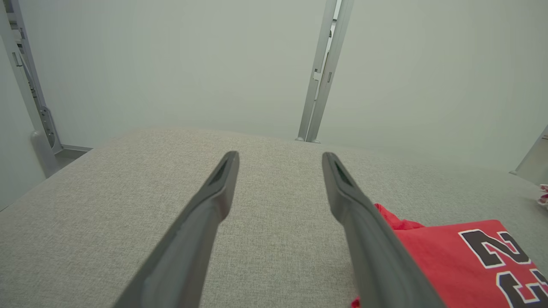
Comparing the spot at pixel column 285, row 285 and the spot at pixel column 100, row 161, the smaller distance from the camera belongs to the spot at pixel column 285, row 285.
The direct distance between the spot at pixel column 370, row 173 and the spot at pixel column 183, row 131 works out to 40.3 cm.
distance from the spot at pixel column 427, row 153 to the spot at pixel column 373, row 190 is roughly 70.3 cm
Of the pair the spot at pixel column 427, row 153 and the spot at pixel column 190, row 144, the one farther out is the spot at pixel column 427, row 153.
Between the spot at pixel column 190, row 144 and the spot at pixel column 100, row 161, the distance is 14.8 cm.
Checking the spot at pixel column 370, row 173 against the spot at pixel column 183, row 131, the one with less depth is the spot at pixel column 370, row 173.
The camera's distance to the spot at pixel column 373, row 190 comes out to 35.1 cm.
